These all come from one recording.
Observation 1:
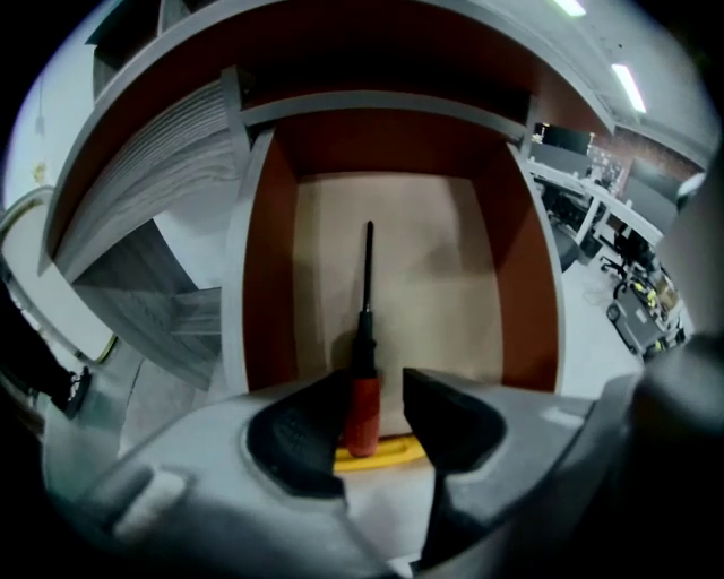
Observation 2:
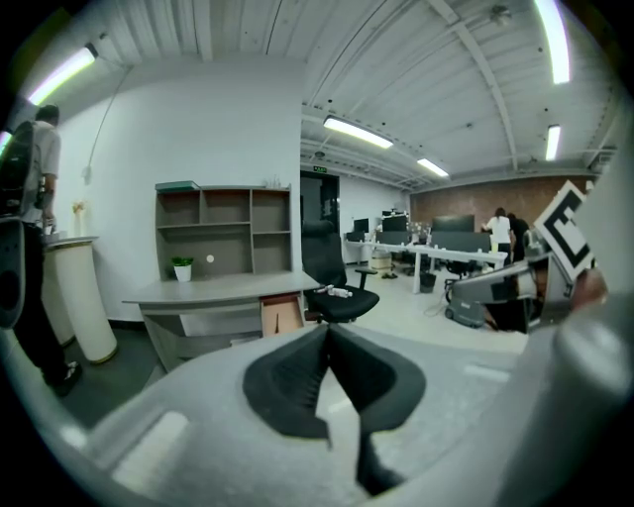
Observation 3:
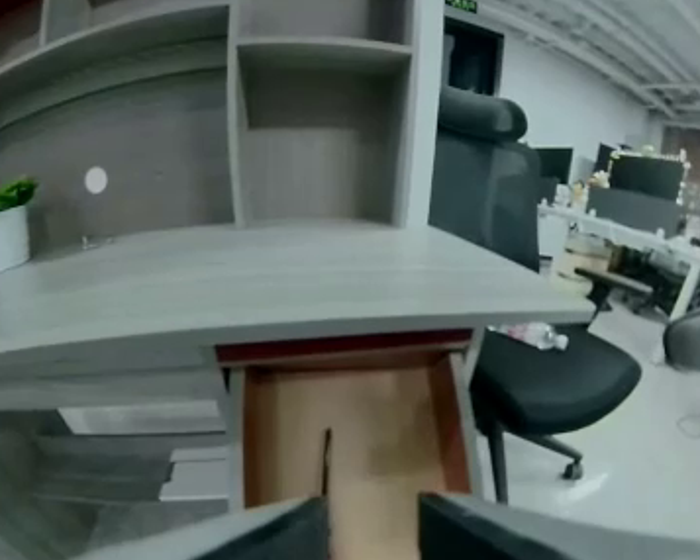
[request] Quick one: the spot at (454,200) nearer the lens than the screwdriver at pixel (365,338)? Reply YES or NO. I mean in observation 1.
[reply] NO
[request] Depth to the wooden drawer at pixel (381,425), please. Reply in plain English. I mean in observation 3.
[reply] By my estimate, the wooden drawer at pixel (381,425) is 24.9 cm from the camera.
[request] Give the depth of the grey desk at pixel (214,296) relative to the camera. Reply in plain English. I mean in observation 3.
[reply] The range from the camera to the grey desk at pixel (214,296) is 19.0 cm.
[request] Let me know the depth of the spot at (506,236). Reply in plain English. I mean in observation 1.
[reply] The spot at (506,236) lies at roughly 12.2 cm from the camera.
